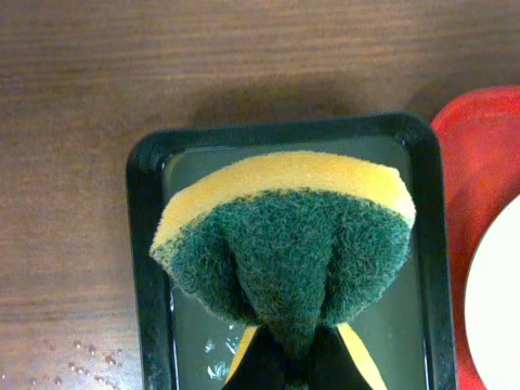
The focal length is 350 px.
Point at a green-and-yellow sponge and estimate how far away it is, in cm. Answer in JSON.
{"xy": [284, 232], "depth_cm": 6.8}
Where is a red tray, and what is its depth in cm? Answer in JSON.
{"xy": [518, 131], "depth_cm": 24.6}
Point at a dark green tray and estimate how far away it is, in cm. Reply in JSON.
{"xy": [402, 326], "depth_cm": 24.3}
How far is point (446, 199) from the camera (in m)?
0.246
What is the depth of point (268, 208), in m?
0.066
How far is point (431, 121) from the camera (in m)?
0.237
